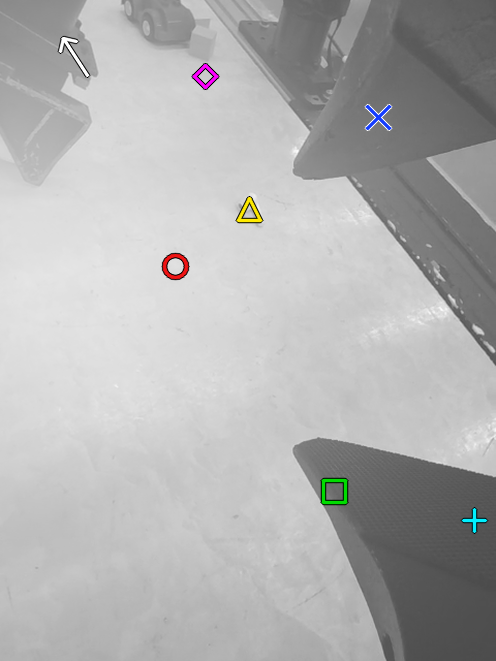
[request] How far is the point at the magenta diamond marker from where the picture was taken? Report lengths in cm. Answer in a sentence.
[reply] The depth is 49.6 cm.
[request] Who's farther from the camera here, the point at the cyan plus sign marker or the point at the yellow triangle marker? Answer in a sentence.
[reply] The point at the yellow triangle marker is further.
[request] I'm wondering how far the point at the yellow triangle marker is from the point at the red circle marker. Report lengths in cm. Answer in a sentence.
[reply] That's roughly 9.3 cm.
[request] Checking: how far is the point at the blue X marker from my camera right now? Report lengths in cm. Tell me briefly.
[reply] Close to 9.9 cm.
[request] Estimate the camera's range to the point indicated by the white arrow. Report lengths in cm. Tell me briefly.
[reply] About 27.4 cm.
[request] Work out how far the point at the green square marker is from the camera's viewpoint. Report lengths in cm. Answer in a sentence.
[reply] It's 11.0 cm away.
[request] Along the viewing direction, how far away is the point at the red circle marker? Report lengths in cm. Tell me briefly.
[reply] Depth: 33.0 cm.
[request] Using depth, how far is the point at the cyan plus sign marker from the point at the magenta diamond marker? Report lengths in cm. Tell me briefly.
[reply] Around 52.9 cm.
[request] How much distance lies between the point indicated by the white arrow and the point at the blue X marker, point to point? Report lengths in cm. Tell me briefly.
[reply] About 26.8 cm.
